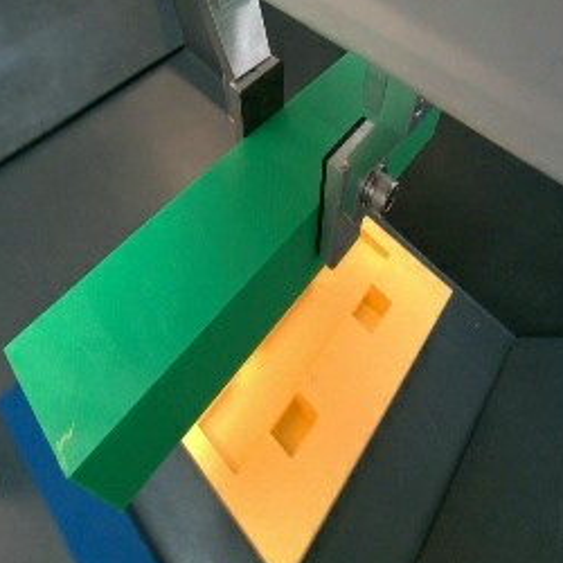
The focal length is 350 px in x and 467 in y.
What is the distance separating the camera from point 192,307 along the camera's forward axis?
10.0 centimetres

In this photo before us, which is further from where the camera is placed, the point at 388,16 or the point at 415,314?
the point at 415,314

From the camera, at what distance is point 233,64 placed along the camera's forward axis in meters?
0.122

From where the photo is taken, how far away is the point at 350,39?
68 millimetres

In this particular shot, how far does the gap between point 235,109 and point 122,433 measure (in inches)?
3.52

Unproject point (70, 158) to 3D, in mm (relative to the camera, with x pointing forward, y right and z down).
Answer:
(428, -261, -114)

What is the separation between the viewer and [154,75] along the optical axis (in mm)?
507

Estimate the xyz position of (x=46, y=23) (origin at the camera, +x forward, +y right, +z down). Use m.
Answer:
(0.427, -0.291, -0.239)

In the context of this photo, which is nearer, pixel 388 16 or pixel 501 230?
pixel 388 16

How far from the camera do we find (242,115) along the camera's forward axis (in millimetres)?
128

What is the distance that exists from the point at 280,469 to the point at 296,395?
47 mm

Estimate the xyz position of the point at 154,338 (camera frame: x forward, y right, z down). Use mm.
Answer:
(95, -35, 12)

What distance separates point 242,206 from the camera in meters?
0.116

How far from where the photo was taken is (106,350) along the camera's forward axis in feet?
0.306

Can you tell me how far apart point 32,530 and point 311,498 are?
0.712ft

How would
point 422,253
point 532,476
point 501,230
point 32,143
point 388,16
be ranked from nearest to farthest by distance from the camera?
point 388,16 → point 532,476 → point 501,230 → point 422,253 → point 32,143

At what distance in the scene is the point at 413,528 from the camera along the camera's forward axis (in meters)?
0.285

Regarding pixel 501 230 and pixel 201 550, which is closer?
pixel 201 550

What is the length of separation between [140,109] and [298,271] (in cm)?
43.4

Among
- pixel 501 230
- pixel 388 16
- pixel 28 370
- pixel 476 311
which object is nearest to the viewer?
pixel 388 16

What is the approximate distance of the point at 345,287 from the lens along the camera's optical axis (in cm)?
32.4

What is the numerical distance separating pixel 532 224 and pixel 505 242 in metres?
0.027

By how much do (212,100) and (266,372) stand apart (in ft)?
1.084
